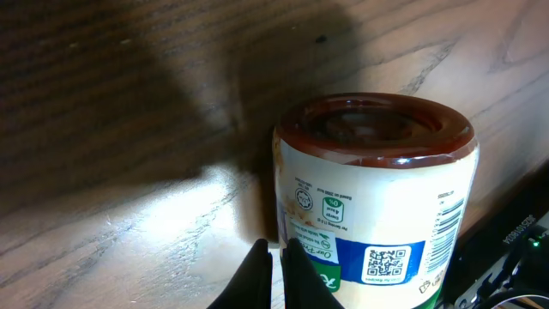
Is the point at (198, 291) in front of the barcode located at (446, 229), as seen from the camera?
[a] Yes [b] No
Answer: [b]
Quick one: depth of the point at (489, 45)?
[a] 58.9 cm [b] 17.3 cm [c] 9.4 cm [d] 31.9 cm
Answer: [b]
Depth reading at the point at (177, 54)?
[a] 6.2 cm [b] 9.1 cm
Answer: [b]
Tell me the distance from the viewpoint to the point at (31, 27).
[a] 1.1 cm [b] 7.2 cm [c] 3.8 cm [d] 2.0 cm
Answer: [b]
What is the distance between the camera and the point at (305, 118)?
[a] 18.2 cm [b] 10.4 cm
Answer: [b]
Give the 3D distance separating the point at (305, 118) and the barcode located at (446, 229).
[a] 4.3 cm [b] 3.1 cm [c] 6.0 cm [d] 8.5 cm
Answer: [c]
